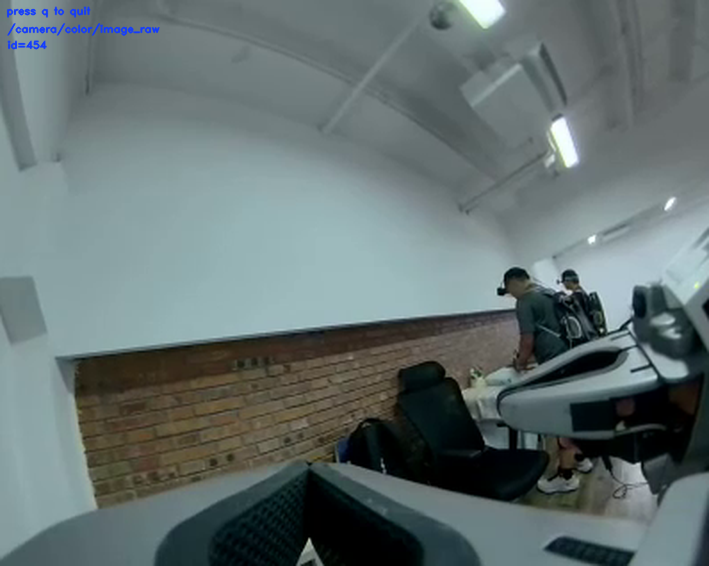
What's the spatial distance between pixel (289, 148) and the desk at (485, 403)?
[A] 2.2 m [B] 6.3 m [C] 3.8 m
A
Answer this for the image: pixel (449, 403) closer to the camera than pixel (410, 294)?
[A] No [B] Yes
B
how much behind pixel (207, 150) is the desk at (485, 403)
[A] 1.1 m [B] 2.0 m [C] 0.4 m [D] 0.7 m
C
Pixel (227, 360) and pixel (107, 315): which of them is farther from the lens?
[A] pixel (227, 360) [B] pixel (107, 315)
A
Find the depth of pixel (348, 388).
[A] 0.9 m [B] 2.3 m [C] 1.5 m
C
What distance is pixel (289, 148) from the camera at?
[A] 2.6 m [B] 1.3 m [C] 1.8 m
C
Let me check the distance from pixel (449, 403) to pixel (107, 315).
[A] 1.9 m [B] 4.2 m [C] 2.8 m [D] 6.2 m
A
